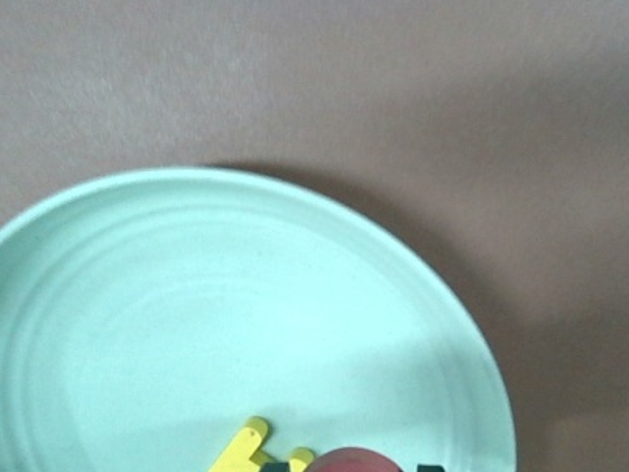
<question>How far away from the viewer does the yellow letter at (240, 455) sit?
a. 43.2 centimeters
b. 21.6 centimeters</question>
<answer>b.</answer>
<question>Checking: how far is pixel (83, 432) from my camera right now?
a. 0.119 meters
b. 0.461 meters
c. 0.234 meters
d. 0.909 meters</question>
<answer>c.</answer>
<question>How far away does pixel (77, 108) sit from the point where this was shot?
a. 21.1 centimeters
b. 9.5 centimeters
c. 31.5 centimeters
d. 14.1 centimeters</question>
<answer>a.</answer>
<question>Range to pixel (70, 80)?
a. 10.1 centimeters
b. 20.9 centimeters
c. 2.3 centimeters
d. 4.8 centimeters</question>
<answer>b.</answer>
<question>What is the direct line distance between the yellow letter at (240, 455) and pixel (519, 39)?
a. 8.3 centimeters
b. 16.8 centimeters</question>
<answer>b.</answer>
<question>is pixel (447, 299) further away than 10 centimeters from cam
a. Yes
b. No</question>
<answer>a.</answer>
